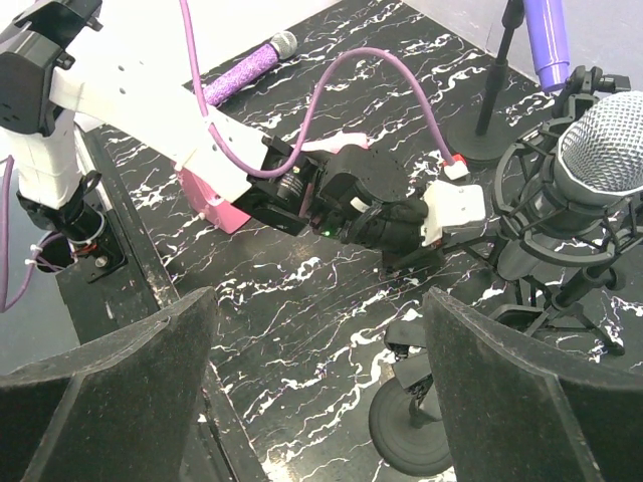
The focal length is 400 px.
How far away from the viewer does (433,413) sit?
182 mm

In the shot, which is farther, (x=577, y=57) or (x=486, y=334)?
(x=577, y=57)

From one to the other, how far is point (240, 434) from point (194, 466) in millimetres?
64

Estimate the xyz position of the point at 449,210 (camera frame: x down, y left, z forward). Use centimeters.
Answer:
(-3.4, -12.7, 39.2)

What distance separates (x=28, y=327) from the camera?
0.597 meters

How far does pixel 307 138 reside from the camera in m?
0.704

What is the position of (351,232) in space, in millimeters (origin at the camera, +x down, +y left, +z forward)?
(-13, -30, 409)

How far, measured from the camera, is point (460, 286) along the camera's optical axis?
1.732 ft

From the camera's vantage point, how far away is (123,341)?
0.301 ft

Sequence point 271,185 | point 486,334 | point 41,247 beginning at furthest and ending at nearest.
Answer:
point 41,247
point 271,185
point 486,334

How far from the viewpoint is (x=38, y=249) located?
666 millimetres

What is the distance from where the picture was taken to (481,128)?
612 mm

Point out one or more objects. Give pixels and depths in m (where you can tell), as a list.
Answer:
- silver-grey microphone [603,136]
- glittery purple microphone [246,68]: 0.774 m
- pink wedge block [206,206]: 0.596 m

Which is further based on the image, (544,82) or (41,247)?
(41,247)

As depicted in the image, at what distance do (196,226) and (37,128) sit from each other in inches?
11.97

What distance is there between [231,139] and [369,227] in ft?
0.535

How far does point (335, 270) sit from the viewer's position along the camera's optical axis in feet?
1.861

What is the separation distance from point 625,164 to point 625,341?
0.324 m
